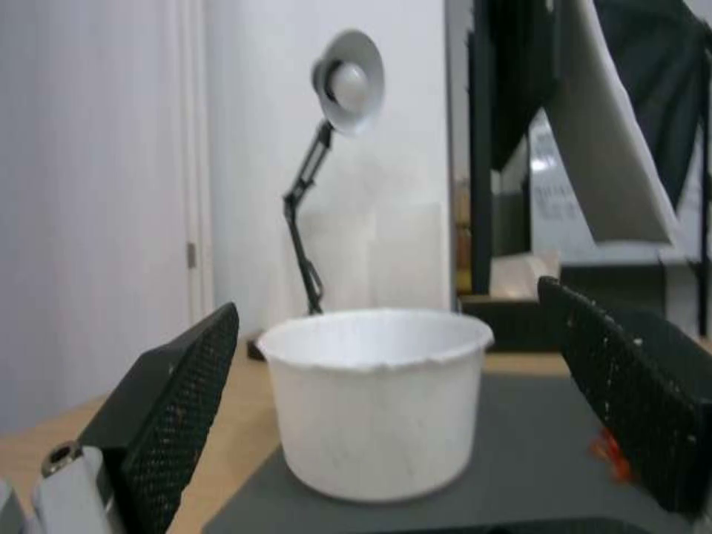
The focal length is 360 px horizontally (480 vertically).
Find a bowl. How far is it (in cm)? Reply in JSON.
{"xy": [374, 400], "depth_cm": 30.2}
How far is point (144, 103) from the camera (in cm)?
75.6
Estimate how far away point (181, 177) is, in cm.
83.6
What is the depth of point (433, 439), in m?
0.304
